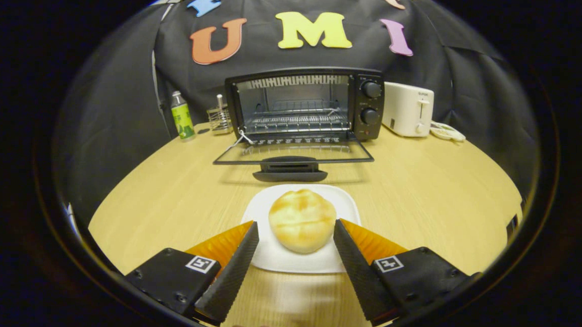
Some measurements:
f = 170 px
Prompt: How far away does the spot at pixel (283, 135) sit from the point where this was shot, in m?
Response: About 0.350 m

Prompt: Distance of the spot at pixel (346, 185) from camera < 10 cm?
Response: No

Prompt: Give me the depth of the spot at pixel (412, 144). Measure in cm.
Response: About 32.8 cm

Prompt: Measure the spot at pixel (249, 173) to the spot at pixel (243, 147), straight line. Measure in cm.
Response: About 12.8 cm

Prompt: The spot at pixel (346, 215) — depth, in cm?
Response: About 18.0 cm

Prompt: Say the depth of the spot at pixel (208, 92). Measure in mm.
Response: About 650 mm

